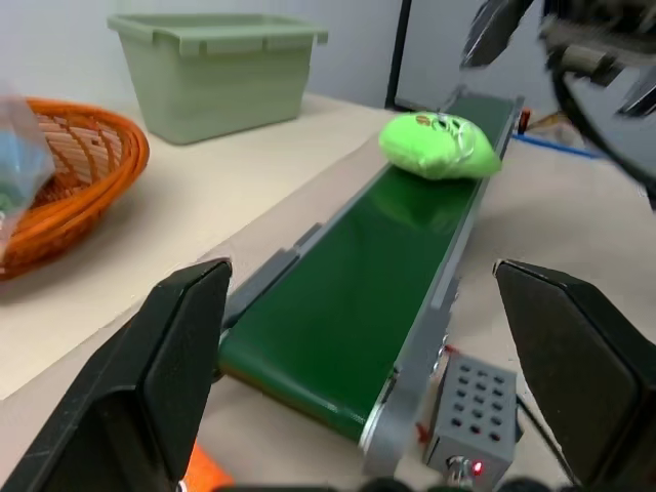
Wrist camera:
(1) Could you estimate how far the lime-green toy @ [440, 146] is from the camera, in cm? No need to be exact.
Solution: 32 cm.
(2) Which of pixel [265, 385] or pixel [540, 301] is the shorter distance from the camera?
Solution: Pixel [540, 301].
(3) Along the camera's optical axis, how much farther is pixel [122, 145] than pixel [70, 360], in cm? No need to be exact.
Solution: 12 cm.
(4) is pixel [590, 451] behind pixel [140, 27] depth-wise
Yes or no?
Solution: No.
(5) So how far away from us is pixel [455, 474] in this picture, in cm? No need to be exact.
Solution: 21 cm.
